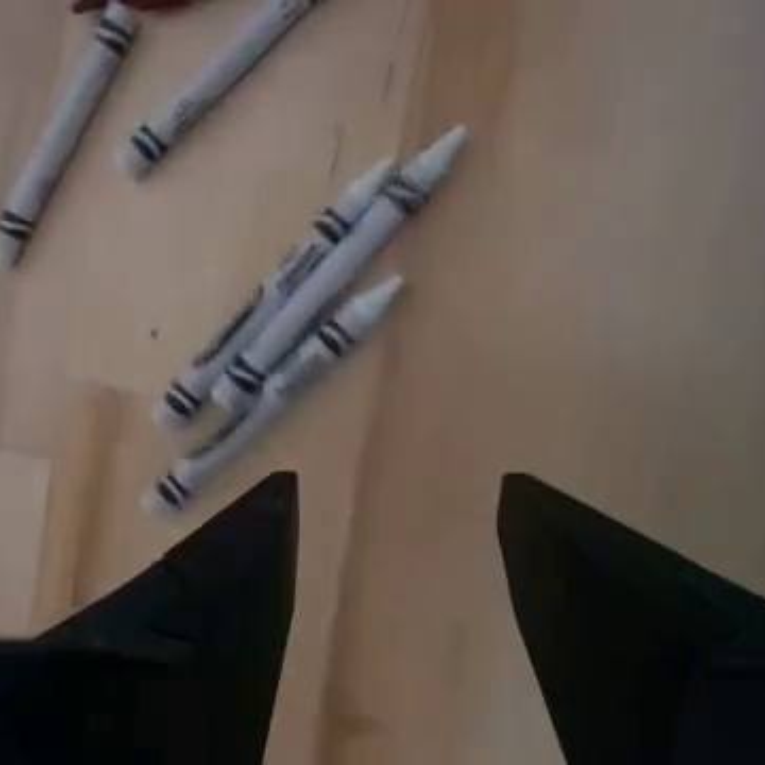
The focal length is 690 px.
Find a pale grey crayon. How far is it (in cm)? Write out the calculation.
Pixel: (406, 192)
Opposite edges: (221, 407), (462, 127)
Size in pixels = √((462 - 221)² + (407 - 127)²) = 369 px
Actual size ≈ 9.3 cm
Depth = focal length · actual size / size in pixels = 690 · 9.3 / 369 = 17.4 cm
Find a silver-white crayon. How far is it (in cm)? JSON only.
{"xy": [360, 317], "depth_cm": 17.2}
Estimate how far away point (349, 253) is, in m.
0.172
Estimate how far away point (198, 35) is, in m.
0.191
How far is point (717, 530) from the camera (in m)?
0.156
